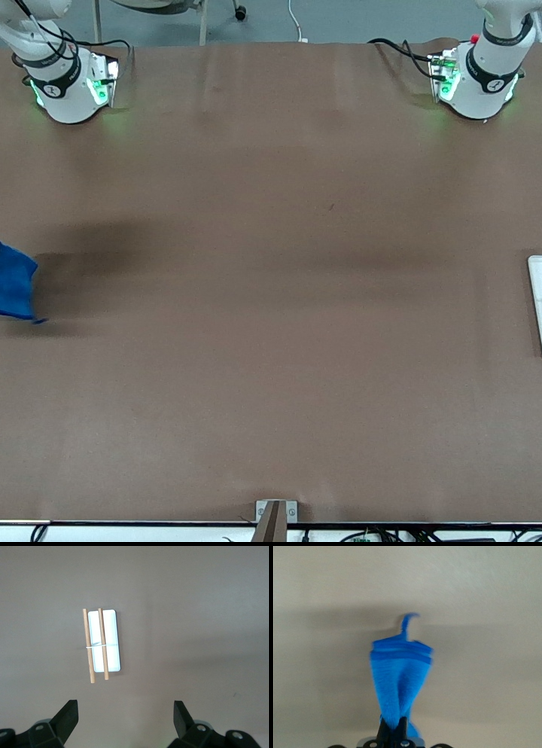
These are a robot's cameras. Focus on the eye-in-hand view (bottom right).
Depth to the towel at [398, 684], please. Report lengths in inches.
6.1 in
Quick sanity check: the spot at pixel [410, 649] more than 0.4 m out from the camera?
no
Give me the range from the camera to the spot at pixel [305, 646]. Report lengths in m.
0.247 m
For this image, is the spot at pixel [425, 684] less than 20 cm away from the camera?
no
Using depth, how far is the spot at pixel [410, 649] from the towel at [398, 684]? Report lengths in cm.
2.9 cm
